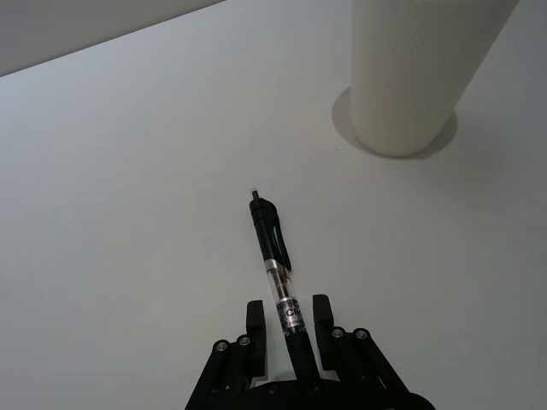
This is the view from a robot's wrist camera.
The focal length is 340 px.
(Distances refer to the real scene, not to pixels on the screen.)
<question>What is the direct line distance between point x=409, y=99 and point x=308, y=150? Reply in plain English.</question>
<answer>About 2.9in apart.</answer>
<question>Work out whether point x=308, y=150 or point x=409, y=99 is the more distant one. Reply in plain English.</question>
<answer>The more distant is point x=308, y=150.</answer>
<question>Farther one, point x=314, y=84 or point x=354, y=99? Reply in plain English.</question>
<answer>Point x=314, y=84 is more distant.</answer>
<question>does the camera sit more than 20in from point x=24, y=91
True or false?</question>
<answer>False.</answer>
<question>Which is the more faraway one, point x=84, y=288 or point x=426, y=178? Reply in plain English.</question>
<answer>Point x=426, y=178 is deeper.</answer>
